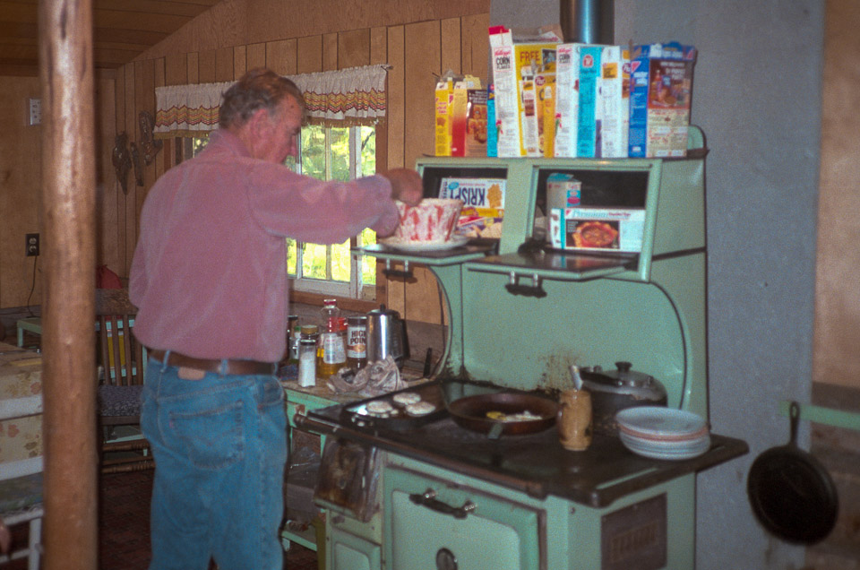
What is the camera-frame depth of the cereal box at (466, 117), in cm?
237.7
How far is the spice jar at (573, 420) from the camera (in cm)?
197.8
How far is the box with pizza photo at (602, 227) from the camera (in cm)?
204.3
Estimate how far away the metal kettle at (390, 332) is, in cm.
293.6
